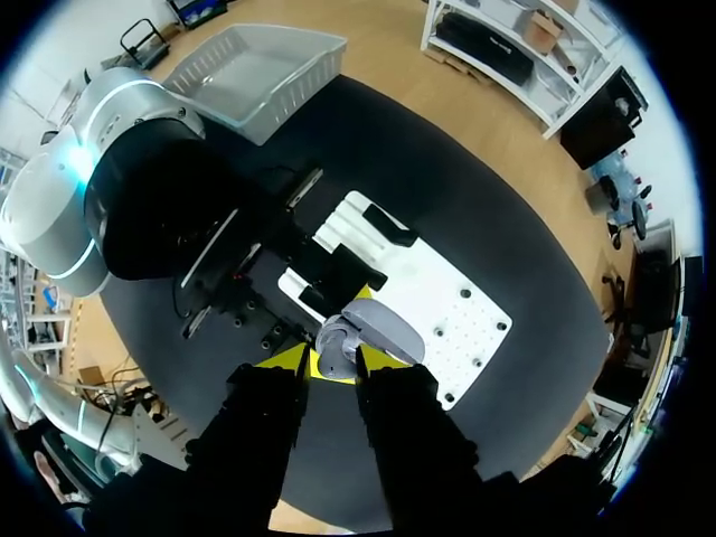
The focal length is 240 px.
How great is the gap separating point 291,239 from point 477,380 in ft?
1.056

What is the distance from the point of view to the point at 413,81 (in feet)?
3.861

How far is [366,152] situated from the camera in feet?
1.025

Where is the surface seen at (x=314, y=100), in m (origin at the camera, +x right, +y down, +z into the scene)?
(-0.047, -0.271, 0.330)

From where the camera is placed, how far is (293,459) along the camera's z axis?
0.266m

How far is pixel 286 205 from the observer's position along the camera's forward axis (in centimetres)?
12.6

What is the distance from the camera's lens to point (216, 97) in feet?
1.146

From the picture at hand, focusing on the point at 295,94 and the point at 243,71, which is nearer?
the point at 295,94

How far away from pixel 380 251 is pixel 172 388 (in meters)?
0.407

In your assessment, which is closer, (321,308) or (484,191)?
(321,308)

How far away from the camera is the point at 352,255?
26.8 centimetres

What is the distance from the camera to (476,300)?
279 mm

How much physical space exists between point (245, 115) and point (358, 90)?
8.01 inches

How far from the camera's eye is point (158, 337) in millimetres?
292

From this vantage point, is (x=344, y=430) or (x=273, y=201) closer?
(x=273, y=201)

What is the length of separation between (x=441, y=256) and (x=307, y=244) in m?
0.217

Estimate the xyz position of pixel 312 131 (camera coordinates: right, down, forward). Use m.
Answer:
(-0.046, -0.198, 0.321)

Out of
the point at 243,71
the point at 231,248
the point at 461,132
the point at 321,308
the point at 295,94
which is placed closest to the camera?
the point at 231,248

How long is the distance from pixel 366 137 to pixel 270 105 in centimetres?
14.7

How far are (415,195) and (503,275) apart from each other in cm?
17.4

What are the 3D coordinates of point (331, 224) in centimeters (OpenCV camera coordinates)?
(-1.4, -4.7, 29.6)

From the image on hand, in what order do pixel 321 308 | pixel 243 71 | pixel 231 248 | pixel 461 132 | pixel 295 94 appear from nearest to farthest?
pixel 231 248
pixel 321 308
pixel 295 94
pixel 243 71
pixel 461 132

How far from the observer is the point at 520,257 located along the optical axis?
0.285 meters
